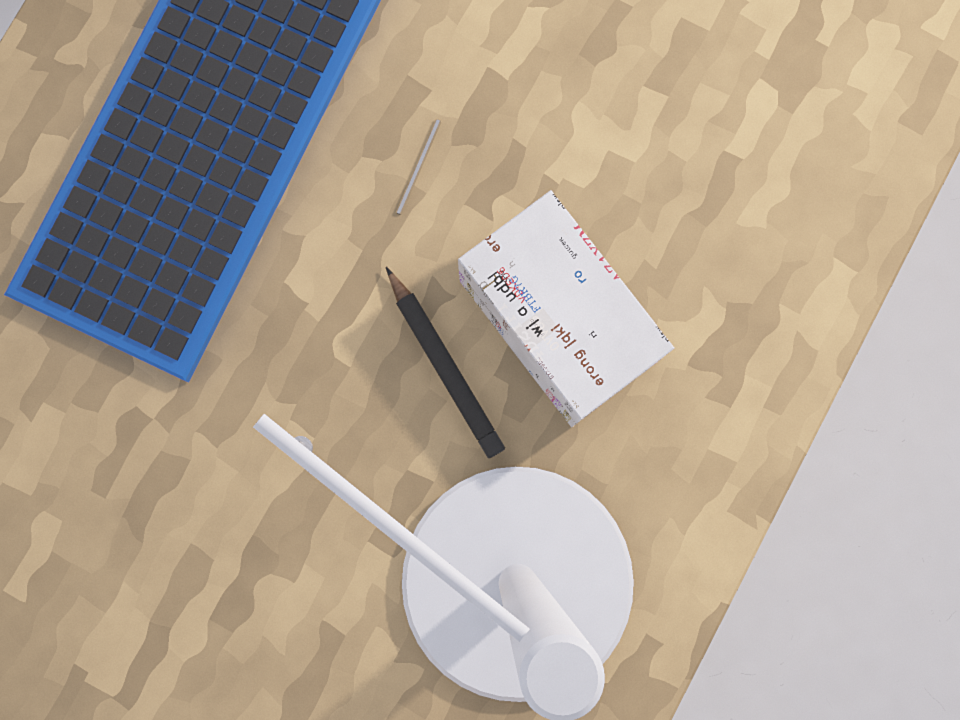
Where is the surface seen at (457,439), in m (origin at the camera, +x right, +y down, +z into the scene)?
(-0.014, 0.051, 0.775)

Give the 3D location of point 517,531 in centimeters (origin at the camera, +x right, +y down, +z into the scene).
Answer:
(2.3, 10.7, 75.4)

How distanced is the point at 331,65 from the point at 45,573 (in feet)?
1.23

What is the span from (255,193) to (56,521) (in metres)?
0.24

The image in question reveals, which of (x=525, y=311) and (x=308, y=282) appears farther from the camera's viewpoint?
(x=308, y=282)

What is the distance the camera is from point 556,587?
2.462 feet

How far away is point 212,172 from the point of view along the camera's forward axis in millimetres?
779

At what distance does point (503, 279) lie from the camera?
2.338ft

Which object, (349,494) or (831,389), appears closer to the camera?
(349,494)

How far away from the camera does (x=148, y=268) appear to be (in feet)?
2.53

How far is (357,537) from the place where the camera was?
768 mm

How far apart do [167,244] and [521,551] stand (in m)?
0.30

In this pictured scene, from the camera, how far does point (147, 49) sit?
31.06 inches

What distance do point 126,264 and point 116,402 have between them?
3.50 inches

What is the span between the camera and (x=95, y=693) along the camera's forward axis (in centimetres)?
75.7

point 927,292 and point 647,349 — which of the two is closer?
point 647,349

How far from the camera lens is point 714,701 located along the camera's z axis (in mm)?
1508
